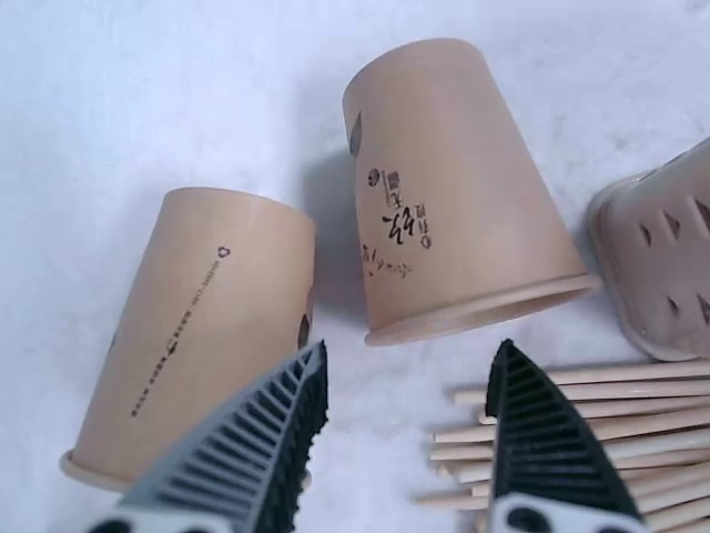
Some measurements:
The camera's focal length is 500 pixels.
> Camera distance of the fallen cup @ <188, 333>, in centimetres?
I'd estimate 13.7 centimetres.
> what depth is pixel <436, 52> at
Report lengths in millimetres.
Close to 152 millimetres.
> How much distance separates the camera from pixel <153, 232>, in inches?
Somewhere near 6.2 inches.
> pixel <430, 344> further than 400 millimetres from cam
No.
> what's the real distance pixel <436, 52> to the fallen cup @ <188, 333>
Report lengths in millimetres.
The distance is about 109 millimetres.
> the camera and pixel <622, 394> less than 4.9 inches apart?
No.
